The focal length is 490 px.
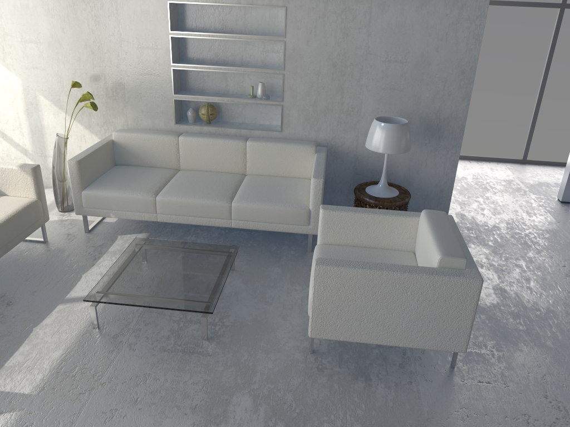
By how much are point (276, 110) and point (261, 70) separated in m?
0.44

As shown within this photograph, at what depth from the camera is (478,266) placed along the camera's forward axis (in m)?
3.62

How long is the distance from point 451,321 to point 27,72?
12.9ft

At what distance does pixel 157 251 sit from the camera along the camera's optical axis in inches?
128

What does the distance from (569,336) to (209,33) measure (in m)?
3.30

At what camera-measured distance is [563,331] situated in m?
2.95

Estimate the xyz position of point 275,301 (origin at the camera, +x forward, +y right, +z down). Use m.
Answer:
(3.11, -0.06, 0.55)

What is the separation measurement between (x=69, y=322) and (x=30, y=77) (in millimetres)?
2455

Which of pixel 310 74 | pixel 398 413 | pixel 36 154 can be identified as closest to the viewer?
pixel 398 413

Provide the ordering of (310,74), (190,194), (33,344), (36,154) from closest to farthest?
(33,344) → (190,194) → (310,74) → (36,154)

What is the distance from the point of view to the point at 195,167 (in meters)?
4.16

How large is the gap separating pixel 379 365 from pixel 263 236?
1.60 meters

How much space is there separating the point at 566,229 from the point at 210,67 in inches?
131

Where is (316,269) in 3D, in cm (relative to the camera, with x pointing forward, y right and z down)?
(238, 15, 27)

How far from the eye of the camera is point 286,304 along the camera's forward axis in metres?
3.08

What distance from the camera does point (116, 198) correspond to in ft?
12.0

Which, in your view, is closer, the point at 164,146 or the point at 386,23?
the point at 386,23

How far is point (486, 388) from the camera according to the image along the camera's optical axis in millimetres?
2493

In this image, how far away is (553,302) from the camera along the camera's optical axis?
323 centimetres

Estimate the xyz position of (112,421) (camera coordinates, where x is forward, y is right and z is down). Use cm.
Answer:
(222, -78, 93)

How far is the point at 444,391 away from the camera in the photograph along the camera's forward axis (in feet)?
8.07

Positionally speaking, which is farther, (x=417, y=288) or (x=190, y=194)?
(x=190, y=194)

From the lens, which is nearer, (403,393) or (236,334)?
(403,393)
